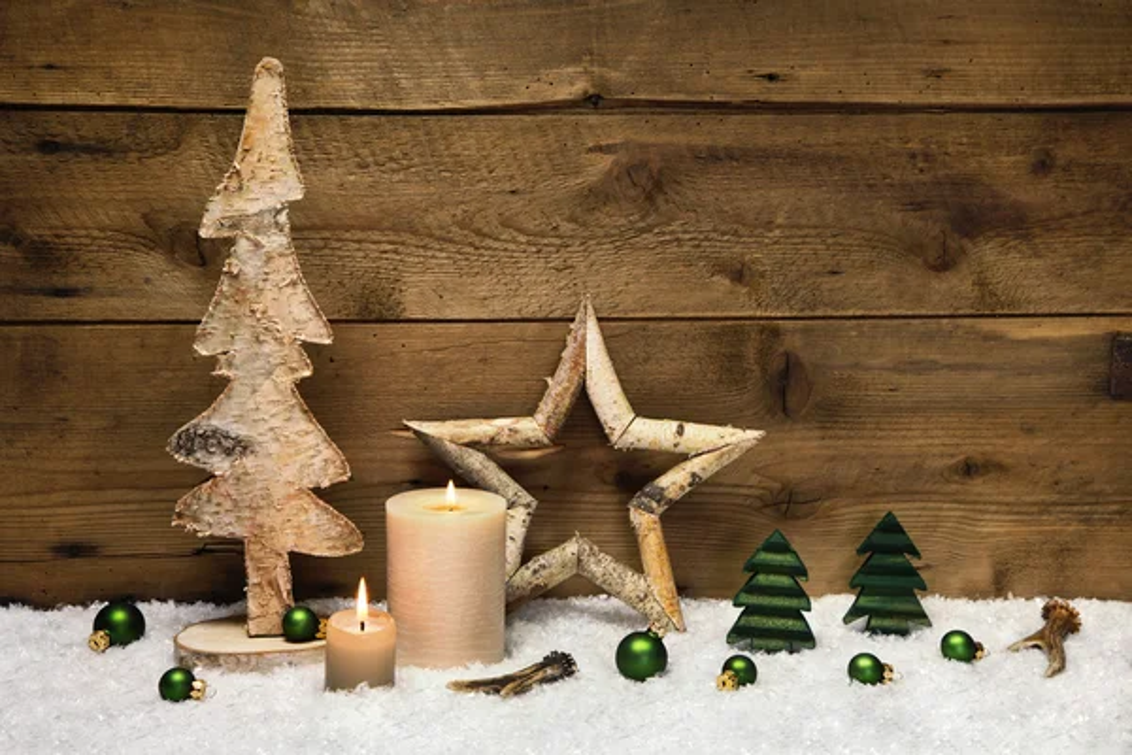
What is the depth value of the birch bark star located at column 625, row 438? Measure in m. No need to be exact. 1.19 m or so.
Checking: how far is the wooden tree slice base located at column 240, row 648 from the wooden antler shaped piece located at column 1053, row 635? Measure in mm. Somewhere around 490 mm.
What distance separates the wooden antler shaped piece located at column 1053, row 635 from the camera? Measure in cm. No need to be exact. It's 115 cm away.
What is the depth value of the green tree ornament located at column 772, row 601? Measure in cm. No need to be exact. Close to 114 cm.
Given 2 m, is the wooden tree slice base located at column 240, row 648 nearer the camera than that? yes
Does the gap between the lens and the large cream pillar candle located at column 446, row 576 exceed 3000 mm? no
